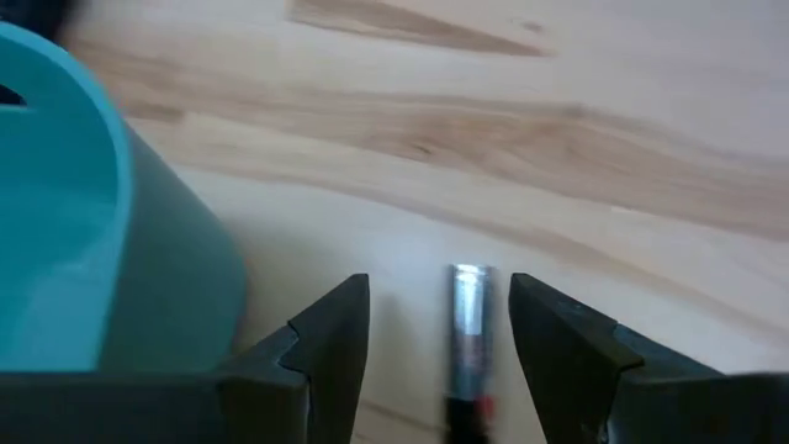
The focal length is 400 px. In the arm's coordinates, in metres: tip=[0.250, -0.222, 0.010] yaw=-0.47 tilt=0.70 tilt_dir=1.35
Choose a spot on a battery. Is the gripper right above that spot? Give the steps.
Battery: pixel (467, 333)
Going straight down, the gripper lands at: (443, 297)
Offset right in the image ~ 0.007 m
Offset up in the image ~ -0.010 m
Image right, in the arm's axes = (cos(yaw), sin(yaw)) = (cos(-0.47), sin(-0.47)) = (0.892, -0.453)
Image up, in the arm's axes = (-sin(yaw), cos(yaw)) = (0.453, 0.892)
Move = offset right * image right + offset up * image up = 0.007 * (0.892, -0.453) + (-0.010) * (0.453, 0.892) = (0.002, -0.012) m
Target = tip + move = (0.250, -0.222) + (0.002, -0.012) = (0.252, -0.234) m
Distance to move = sqrt(0.002**2 + (-0.012)**2) = 0.012 m
Lined up (within 0.02 m)? 0.012 < 0.02, so yes
